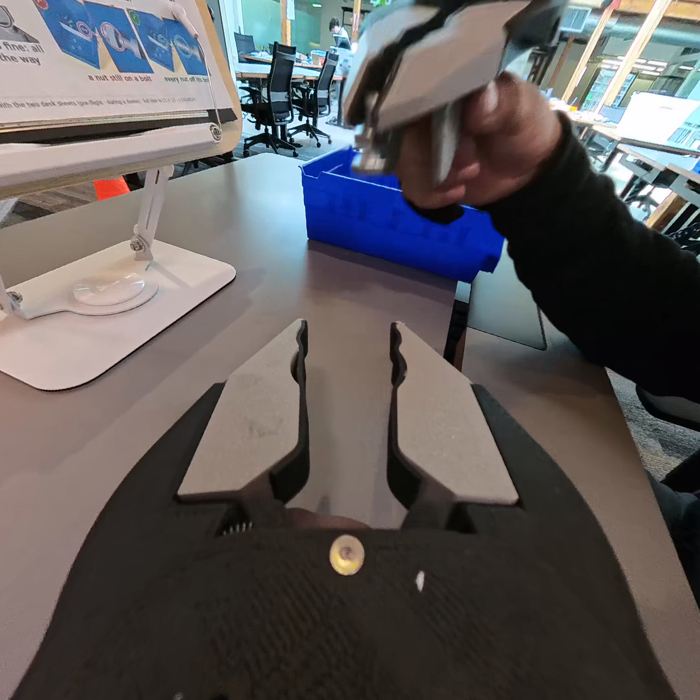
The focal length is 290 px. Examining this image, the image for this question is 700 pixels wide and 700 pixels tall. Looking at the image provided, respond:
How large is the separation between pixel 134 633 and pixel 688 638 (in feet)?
0.949

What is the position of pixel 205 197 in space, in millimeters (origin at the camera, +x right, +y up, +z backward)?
(-267, 281, -542)

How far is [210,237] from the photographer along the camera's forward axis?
43.5 centimetres

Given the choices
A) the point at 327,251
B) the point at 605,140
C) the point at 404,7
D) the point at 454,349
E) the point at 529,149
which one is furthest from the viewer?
the point at 605,140

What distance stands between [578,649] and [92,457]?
261mm

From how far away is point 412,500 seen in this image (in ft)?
0.236

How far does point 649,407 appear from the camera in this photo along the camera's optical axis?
0.405m

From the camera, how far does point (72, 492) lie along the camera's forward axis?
0.600 ft

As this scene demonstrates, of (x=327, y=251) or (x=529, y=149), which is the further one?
(x=327, y=251)

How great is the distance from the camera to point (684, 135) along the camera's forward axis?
3418 mm

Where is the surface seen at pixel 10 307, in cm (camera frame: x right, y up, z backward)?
(-29.8, 3.7, -25.7)

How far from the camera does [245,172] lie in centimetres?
66.9

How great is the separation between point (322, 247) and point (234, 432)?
1.383ft

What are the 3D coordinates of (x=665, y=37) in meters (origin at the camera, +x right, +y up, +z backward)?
(4.889, 4.838, -4.550)

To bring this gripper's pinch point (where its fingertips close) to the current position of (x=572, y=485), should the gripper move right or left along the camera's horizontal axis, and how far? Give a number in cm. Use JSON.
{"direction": "right", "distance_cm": 4.9}

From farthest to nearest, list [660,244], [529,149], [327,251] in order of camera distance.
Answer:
[327,251], [660,244], [529,149]

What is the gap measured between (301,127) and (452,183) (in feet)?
15.923

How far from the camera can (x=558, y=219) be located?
0.230 metres

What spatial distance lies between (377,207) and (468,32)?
0.298 metres

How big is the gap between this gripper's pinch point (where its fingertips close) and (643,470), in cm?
28.7

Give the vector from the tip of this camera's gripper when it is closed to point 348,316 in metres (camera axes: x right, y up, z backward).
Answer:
(-0.002, 0.025, -0.191)

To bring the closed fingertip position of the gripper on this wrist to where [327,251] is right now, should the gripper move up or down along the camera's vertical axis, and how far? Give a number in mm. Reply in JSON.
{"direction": "up", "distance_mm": 136}

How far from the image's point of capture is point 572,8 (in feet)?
15.841

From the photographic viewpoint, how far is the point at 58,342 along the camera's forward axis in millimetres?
260

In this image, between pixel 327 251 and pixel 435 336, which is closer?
pixel 435 336

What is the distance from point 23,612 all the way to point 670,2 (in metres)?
8.051

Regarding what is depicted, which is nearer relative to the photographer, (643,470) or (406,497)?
(406,497)
